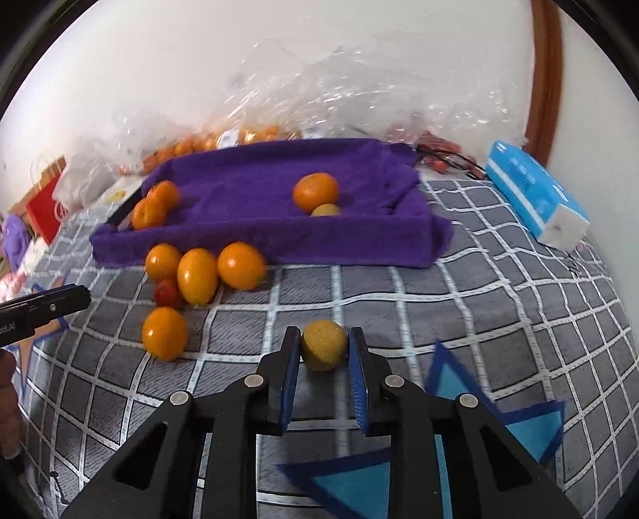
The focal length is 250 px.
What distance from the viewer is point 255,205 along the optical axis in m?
0.24

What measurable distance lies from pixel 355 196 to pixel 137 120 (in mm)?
419

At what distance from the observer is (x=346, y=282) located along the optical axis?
17.1 centimetres

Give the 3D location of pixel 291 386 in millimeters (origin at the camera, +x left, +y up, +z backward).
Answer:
(12, -42, -84)

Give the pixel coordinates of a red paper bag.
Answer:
(44, 203)

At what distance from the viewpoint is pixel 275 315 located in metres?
0.15

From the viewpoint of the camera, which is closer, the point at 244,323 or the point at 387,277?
the point at 244,323

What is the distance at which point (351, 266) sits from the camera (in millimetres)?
181

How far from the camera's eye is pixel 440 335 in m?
0.14

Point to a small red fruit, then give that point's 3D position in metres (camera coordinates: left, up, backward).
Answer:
[167,293], at (0.110, -0.015, -0.147)

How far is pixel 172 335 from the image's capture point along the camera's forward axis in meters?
0.12

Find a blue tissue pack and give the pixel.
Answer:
(535, 195)

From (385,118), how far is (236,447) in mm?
390

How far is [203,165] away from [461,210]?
13.75 inches

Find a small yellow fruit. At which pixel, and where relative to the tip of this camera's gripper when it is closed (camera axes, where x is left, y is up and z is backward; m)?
(323, 345), offset (0.001, 0.003, 0.021)

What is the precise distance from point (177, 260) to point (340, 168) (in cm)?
22.4

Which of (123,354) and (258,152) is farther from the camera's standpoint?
(258,152)

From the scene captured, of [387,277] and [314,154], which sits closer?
[387,277]

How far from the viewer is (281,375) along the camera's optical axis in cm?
8.2

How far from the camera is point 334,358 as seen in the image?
0.358ft

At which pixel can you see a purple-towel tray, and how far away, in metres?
(279,243), 0.173 metres

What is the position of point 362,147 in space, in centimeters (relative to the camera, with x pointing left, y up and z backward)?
(-5.2, 16.8, -30.0)

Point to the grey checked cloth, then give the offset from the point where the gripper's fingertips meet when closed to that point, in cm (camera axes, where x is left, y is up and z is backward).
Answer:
(479, 299), offset (-10.7, 1.7, -1.7)
